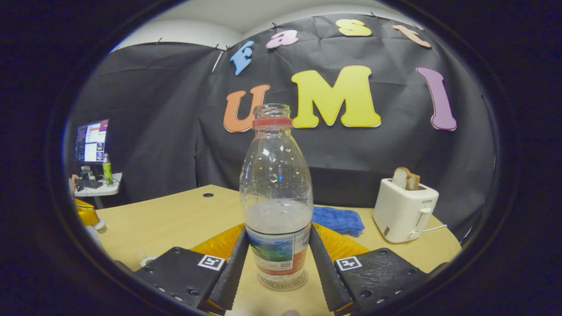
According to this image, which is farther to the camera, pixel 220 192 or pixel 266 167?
pixel 220 192

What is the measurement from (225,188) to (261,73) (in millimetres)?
809

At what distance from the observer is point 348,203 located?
52.1 cm

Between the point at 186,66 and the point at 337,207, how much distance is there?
5.369 ft

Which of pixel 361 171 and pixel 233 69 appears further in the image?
pixel 233 69

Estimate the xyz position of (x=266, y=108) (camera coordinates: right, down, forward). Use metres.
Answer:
(-0.011, -0.043, 0.106)

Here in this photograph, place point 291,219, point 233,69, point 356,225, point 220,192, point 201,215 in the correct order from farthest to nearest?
point 233,69 > point 220,192 > point 201,215 > point 356,225 > point 291,219

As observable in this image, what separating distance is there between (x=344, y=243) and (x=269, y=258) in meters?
0.067

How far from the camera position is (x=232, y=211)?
0.505 metres

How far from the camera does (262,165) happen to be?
0.100 metres

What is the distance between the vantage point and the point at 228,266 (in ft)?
0.191

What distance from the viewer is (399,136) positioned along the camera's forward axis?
38.4cm

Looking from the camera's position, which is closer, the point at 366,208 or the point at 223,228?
the point at 223,228

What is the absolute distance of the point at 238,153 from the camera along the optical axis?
753 mm

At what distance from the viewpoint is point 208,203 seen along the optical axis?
1.802ft

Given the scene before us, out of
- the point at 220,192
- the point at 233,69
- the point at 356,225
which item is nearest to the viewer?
the point at 356,225

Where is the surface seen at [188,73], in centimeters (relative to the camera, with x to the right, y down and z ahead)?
(-81.9, -86.1, 88.5)

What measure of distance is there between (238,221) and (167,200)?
16.55 inches

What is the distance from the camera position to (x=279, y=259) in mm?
100

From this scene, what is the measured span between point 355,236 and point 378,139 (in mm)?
374

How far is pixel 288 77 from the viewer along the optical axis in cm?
62.8

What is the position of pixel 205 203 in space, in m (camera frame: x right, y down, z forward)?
(-0.331, 0.225, 0.549)

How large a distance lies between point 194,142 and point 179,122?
226 mm
